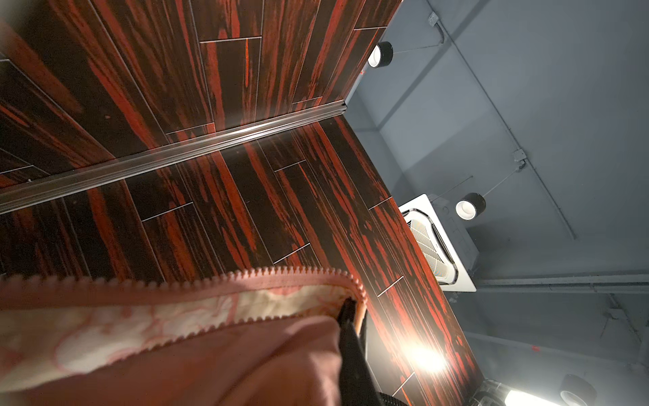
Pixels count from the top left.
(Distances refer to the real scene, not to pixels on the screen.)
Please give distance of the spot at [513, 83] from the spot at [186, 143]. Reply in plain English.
About 98 inches, straight-line.
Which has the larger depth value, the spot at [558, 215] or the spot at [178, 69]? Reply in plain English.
The spot at [558, 215], I'd say.
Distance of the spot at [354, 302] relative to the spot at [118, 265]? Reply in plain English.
Best guess: 25 inches.
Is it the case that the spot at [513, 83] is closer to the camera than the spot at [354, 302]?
no
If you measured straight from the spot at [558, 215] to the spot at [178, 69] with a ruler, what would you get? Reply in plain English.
I'd say 109 inches.
